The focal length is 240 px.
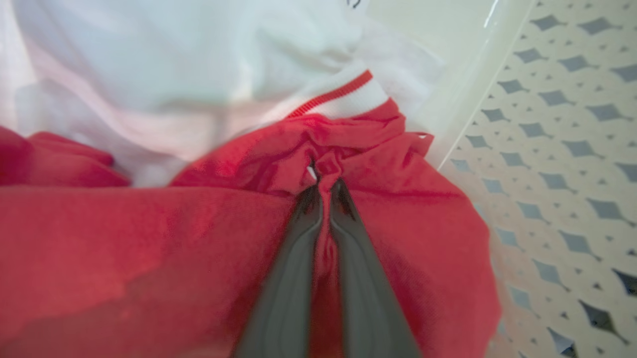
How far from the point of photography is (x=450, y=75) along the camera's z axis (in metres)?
0.123

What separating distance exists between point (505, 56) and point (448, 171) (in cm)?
6.1

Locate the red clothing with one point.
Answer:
(423, 239)

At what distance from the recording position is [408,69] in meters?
0.118

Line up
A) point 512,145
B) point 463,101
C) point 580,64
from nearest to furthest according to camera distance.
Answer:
1. point 580,64
2. point 512,145
3. point 463,101

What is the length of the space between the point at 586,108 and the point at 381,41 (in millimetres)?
83

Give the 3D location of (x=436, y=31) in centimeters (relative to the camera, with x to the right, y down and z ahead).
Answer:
(5.6, -6.7, 11.4)

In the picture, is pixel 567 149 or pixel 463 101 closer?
pixel 567 149

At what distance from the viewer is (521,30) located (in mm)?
105

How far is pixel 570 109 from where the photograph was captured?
0.288 ft

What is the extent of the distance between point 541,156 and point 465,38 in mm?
65

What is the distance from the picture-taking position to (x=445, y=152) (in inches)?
5.37

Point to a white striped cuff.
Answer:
(349, 97)

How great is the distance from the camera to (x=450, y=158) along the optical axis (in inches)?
5.25

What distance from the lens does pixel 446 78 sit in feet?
0.405

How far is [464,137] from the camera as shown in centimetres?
12.7

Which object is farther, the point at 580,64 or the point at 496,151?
the point at 496,151

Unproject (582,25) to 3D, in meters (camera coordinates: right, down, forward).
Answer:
(0.100, -0.056, 0.085)

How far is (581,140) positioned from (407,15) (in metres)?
0.085
